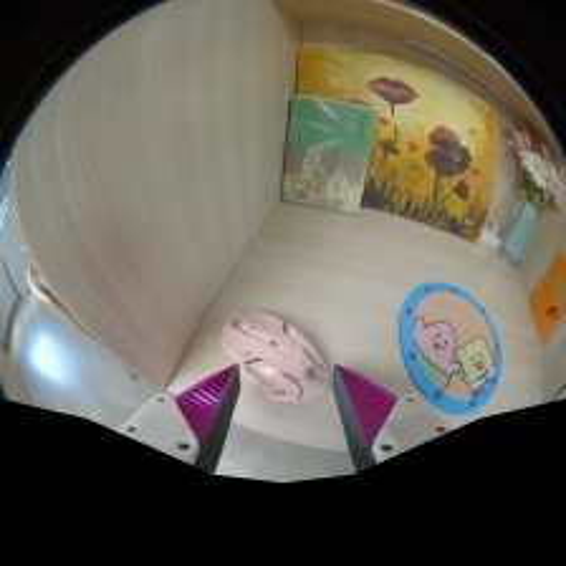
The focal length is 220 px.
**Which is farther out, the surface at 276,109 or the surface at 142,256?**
surface at 276,109

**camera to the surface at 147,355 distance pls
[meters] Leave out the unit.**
0.166

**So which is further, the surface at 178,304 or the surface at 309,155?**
surface at 309,155

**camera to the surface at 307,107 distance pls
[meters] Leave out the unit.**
0.328

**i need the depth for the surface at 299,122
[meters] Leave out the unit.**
0.351

